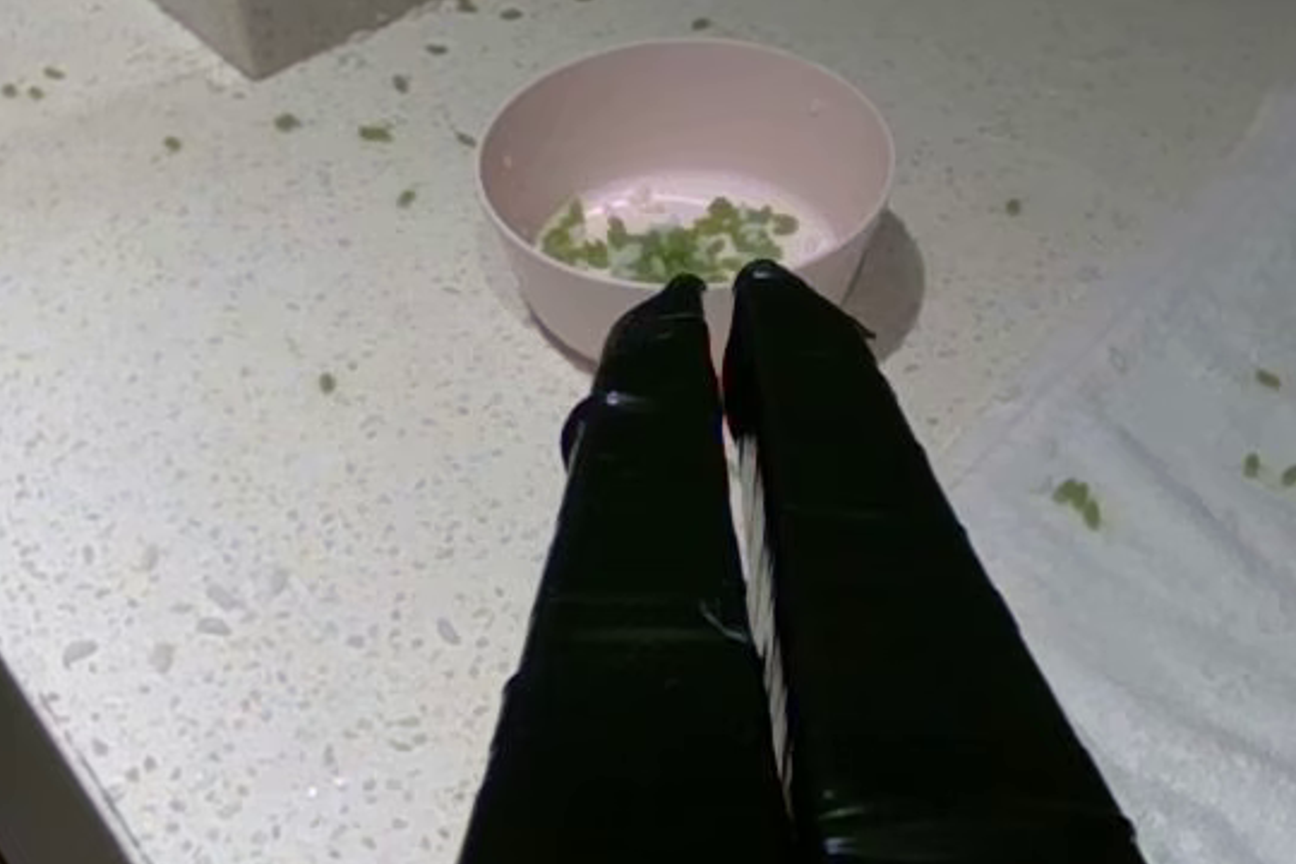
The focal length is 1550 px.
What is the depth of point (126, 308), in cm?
47.1
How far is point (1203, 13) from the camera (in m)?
0.574
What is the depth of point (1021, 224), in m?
0.487
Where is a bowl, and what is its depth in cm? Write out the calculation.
Location: (666, 126)
Opposite edges: (494, 229), (889, 137)
Size in the image = √((889 - 494)² + (229 - 137)²) = 406 px
Actual size ≈ 12.0 cm
Distance from the camera = focal length · actual size / size in the image = 1550 · 12.0 / 406 = 45.8 cm
